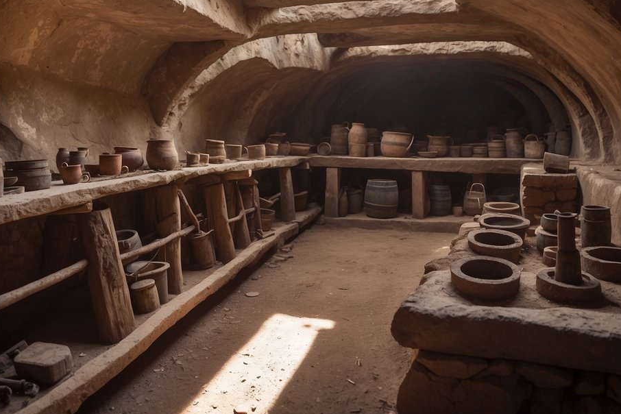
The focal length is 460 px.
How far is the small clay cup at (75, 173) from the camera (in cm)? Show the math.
Edge pixels: (60, 174), (89, 174)
Physical size ≈ 22.2 cm
Size in pixels = 89 − 60 = 29 px
Depth = focal length × physical size ÷ size in pixels = 460 × 22.2 ÷ 29 = 352.1 cm
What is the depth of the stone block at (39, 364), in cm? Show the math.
Edge pixels: (13, 364), (73, 364)
Physical size ≈ 35.4 cm
Size in pixels = 73 − 13 = 60 px
Depth = focal length × physical size ÷ size in pixels = 460 × 35.4 ÷ 60 = 271.4 cm
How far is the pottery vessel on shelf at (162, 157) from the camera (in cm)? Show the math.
Edge pixels: (145, 155), (178, 155)
Physical size ≈ 31.6 cm
Size in pixels = 178 − 145 = 33 px
Depth = focal length × physical size ÷ size in pixels = 460 × 31.6 ÷ 33 = 440.5 cm
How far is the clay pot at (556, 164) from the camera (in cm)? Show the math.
Edge pixels: (542, 162), (570, 162)
Physical size ≈ 33.2 cm
Size in pixels = 570 − 542 = 28 px
Depth = focal length × physical size ÷ size in pixels = 460 × 33.2 ÷ 28 = 545.4 cm
